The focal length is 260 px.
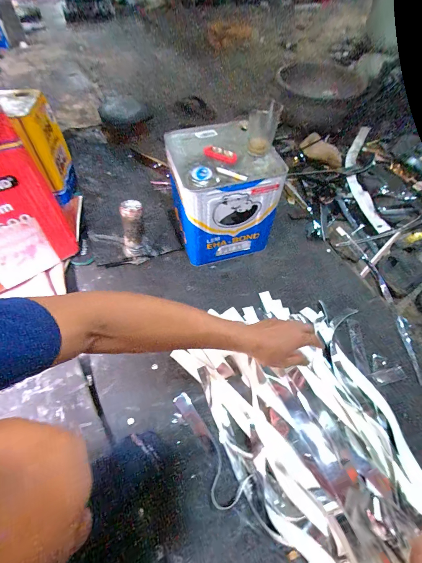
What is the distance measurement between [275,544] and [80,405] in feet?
1.419

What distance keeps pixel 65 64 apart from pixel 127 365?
1848 millimetres

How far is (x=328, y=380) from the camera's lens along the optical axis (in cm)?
51.0

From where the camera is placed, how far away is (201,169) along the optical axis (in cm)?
53.2

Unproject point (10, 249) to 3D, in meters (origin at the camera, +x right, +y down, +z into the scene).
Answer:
(-0.467, -0.074, 0.602)

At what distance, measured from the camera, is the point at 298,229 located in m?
0.791

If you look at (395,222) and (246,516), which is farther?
(395,222)

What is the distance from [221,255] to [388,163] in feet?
2.581

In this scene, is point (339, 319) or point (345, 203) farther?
point (345, 203)

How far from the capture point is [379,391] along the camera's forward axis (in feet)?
1.847

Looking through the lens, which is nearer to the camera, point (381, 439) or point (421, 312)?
point (381, 439)

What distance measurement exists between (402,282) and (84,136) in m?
1.251

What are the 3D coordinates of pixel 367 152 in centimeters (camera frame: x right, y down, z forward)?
(61.7, -50.7, 101.6)

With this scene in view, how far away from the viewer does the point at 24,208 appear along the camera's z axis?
577mm

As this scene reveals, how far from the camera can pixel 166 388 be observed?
572 mm

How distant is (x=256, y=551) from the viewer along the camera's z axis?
0.437 m

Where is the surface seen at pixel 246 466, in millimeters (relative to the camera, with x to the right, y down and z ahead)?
(69, 358, 499)

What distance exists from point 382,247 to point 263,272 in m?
0.376

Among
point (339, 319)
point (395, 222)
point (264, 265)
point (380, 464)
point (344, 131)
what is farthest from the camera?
point (344, 131)

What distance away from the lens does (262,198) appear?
0.586m

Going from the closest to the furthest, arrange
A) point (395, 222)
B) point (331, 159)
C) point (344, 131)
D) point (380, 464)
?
1. point (380, 464)
2. point (395, 222)
3. point (331, 159)
4. point (344, 131)

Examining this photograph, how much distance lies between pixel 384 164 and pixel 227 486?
114.7 centimetres

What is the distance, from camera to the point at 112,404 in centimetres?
55.2
